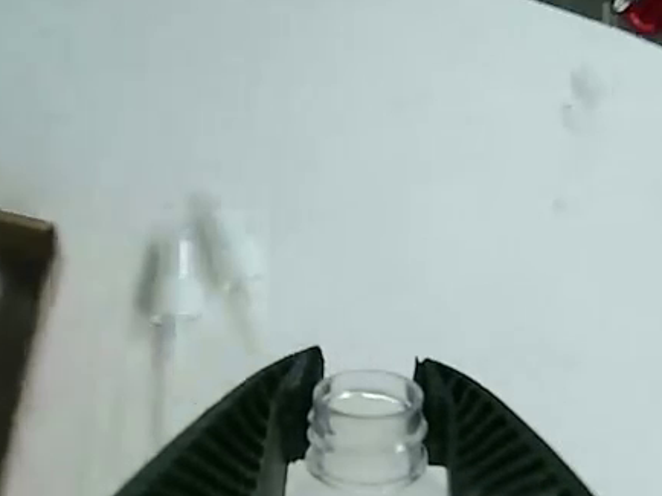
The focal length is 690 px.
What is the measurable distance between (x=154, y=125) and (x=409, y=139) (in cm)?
15.3

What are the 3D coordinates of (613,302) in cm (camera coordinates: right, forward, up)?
(18.8, 44.9, -3.6)

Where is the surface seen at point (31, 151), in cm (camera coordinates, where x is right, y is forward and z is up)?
(-15.3, 37.3, 4.9)

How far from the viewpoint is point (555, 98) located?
1.578 feet

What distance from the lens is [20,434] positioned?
334 millimetres

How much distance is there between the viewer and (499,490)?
9.6 centimetres

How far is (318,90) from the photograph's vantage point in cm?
43.0

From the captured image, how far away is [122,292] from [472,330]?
0.657ft

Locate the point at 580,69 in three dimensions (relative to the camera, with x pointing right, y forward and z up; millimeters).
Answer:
(180, 495, 129)

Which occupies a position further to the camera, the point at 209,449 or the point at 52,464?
the point at 52,464

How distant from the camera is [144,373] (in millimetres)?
356

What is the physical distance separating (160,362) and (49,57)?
17.5cm

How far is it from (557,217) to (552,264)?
3.4 centimetres

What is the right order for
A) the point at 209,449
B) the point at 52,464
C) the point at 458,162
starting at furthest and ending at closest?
the point at 458,162 > the point at 52,464 > the point at 209,449

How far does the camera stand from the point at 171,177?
0.39 meters

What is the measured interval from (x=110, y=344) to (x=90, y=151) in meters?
0.10

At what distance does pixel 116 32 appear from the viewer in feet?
1.32

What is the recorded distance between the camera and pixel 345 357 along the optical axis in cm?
38.8

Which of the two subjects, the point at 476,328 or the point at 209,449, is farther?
the point at 476,328

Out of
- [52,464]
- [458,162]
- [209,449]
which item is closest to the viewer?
[209,449]

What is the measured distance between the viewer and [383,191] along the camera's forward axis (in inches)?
16.67

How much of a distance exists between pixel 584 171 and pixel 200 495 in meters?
0.43

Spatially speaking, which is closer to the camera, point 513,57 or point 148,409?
point 148,409
